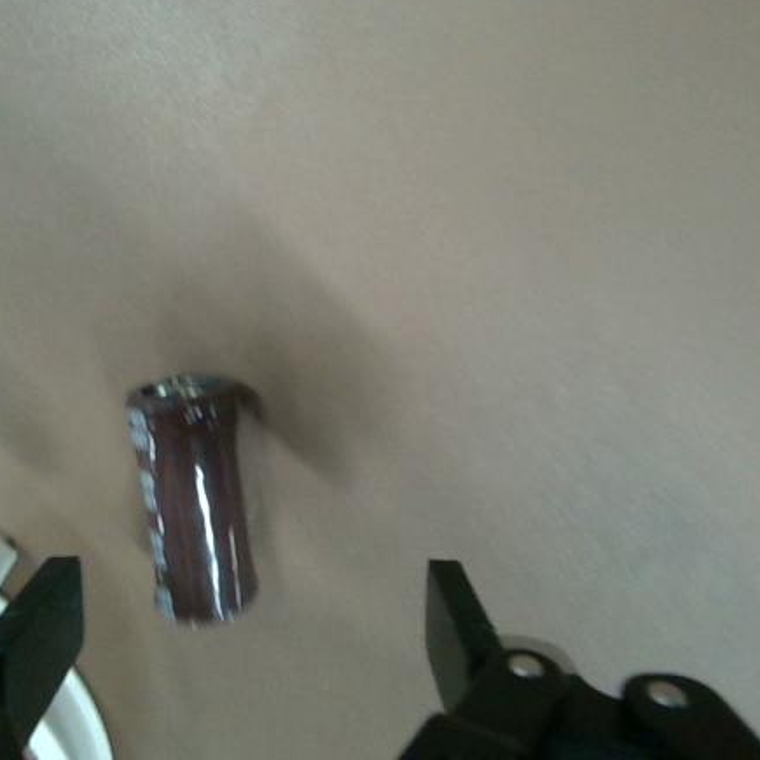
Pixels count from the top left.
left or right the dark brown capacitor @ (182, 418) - Left.
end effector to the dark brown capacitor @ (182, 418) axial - 0.9 centimeters.
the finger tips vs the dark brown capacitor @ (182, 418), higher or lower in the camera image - Lower.
